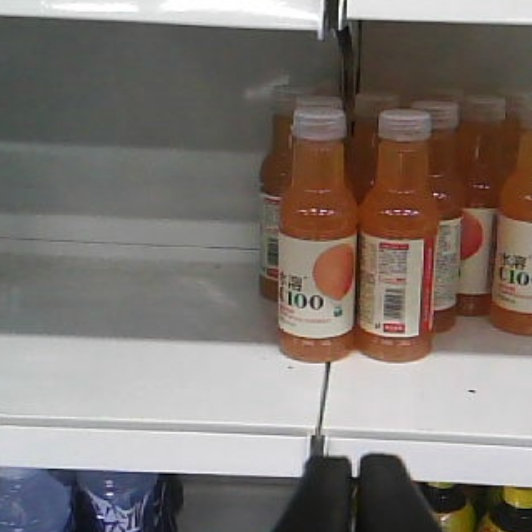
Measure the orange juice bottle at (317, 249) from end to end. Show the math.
True size ≈ 19.6 cm
Edge pixels: (313, 361), (323, 109)
Size in pixels = √((323 - 313)² + (361 - 109)²) = 252 px
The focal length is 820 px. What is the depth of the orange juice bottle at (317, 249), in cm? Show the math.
Depth = focal length · true size / size in pixels = 820 · 19.6 / 252 = 63.8 cm
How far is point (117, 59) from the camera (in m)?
0.81
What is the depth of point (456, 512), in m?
0.70
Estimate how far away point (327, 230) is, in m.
0.62
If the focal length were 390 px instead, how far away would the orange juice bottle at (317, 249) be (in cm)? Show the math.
Depth = focal length · true size / size in pixels = 390 · 19.6 / 252 = 30.3 cm
